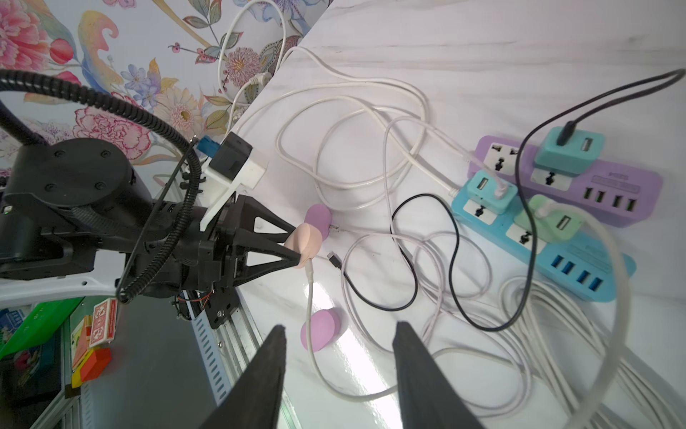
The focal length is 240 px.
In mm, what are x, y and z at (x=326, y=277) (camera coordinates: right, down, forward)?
(-14, 105, 376)

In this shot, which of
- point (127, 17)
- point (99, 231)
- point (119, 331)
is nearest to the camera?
point (99, 231)

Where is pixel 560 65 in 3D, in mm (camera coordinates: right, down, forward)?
(297, -171, 314)

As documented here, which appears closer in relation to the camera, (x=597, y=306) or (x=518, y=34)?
(x=597, y=306)

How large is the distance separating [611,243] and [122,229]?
433 mm

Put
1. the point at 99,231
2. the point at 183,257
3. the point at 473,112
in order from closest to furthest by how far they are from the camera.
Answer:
the point at 99,231, the point at 183,257, the point at 473,112

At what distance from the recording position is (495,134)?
1.069ft

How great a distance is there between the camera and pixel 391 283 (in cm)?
33.2

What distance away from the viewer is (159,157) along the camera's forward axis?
601 mm

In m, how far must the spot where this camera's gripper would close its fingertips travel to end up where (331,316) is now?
0.261

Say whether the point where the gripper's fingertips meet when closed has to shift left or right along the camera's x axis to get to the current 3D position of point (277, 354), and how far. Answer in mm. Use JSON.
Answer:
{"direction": "left", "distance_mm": 20}

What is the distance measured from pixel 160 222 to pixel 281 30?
55.2 cm

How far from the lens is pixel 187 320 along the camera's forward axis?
1.573ft

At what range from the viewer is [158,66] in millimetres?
498

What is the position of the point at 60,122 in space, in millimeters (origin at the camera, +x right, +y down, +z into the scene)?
(-533, -149, 463)

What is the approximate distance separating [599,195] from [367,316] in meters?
0.284

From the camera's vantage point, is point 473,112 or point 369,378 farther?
point 473,112

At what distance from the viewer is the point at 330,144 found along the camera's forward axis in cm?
44.3

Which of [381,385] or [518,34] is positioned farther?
[518,34]

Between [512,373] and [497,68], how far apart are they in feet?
1.207

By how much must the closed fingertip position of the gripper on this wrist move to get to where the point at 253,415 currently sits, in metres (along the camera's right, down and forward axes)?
(-0.021, -0.001, -0.034)

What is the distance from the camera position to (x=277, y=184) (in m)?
0.474

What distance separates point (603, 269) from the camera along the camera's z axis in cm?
22.4

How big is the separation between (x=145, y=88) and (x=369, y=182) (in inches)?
20.20

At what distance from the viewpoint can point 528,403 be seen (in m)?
0.244

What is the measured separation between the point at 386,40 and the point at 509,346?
0.484 meters

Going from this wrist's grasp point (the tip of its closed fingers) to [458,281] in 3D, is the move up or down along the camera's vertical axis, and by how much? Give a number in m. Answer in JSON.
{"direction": "down", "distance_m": 0.037}
